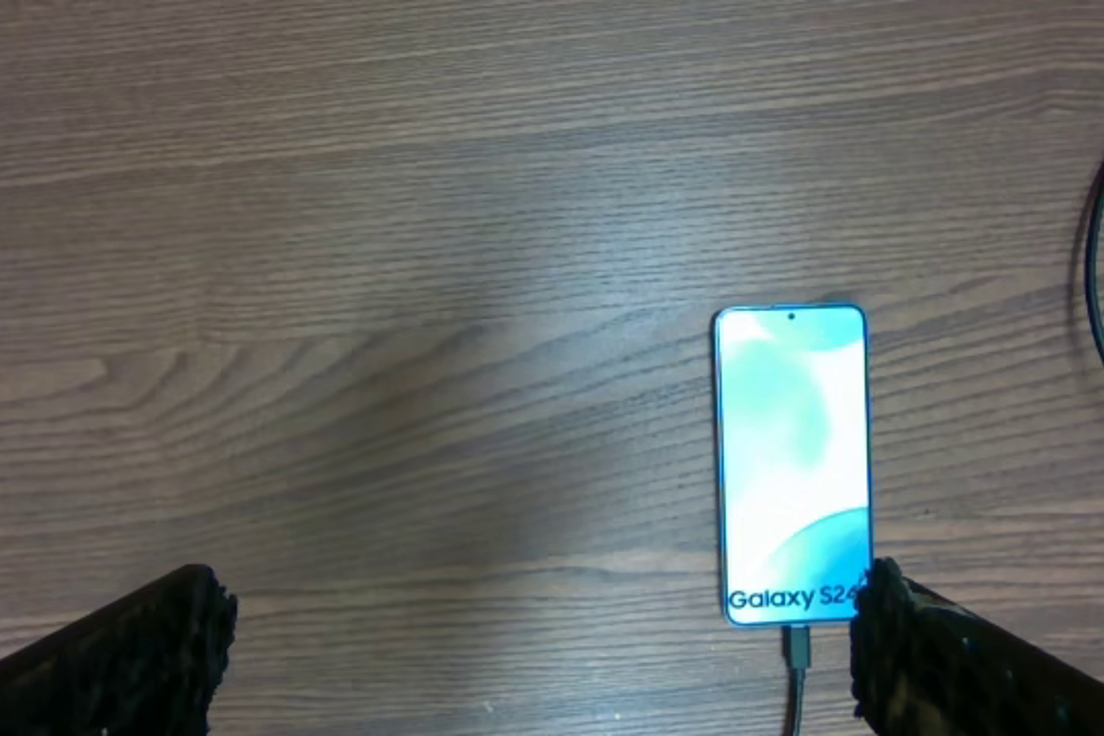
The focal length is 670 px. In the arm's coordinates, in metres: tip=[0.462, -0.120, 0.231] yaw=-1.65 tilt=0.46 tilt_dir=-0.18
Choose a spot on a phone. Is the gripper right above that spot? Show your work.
Phone: at (790, 348)
Going straight down, the gripper lands at: (524, 438)
Error right in the image ≈ 0.129 m
Error up in the image ≈ 0.045 m
Image right, in the arm's axes = (cos(yaw), sin(yaw)) = (cos(-1.65), sin(-1.65)) = (-0.079, -0.997)
Image up, in the arm's axes = (-sin(yaw), cos(yaw)) = (0.997, -0.079)
Move = error right × image right + error up × image up = 0.129 × (-0.079, -0.997) + 0.045 × (0.997, -0.079) = (0.035, -0.132) m
Target = tip + move = (0.462, -0.120) + (0.035, -0.132) = (0.497, -0.252) m
Distance to move = √(0.035² + (-0.132)²) = 0.137 m
Lined up (within 0.02 m)? 0.137 ≥ 0.02, so no
